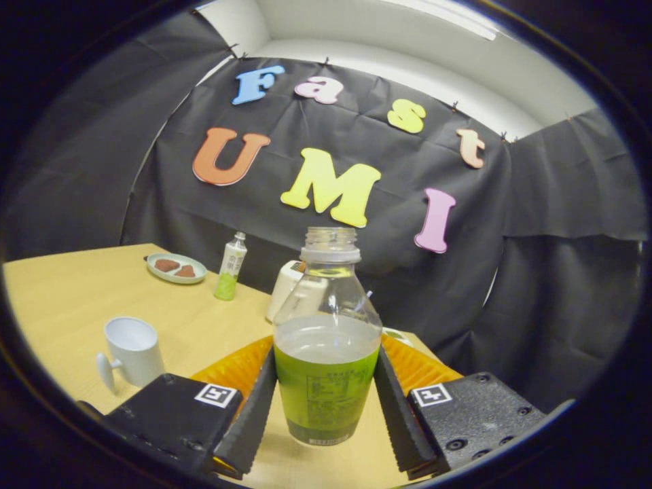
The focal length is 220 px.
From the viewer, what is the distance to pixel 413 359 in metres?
0.100

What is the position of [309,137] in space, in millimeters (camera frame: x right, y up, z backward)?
(-71, 521, -823)

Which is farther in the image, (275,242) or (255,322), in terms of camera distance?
(275,242)

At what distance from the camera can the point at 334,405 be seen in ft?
0.314

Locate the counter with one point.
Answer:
(71, 299)

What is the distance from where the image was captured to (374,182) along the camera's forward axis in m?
0.845

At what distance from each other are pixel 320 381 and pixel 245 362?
4.4 cm

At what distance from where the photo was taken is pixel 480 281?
819mm

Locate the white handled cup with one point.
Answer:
[132, 352]

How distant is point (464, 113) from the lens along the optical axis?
88.0 cm

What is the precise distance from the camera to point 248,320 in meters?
0.504

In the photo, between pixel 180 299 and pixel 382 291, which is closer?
pixel 180 299

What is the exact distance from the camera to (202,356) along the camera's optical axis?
291 millimetres

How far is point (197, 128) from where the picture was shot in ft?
2.474

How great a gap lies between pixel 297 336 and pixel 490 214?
1127 mm

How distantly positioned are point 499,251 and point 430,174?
21.58 inches

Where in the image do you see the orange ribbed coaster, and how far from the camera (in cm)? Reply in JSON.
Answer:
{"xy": [413, 367], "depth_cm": 9.2}

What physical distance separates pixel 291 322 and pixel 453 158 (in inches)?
44.46

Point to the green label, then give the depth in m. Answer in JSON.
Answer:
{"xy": [327, 394], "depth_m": 0.095}

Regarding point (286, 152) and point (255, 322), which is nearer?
point (255, 322)

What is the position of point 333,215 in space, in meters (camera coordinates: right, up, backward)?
(0.030, 0.126, -0.828)
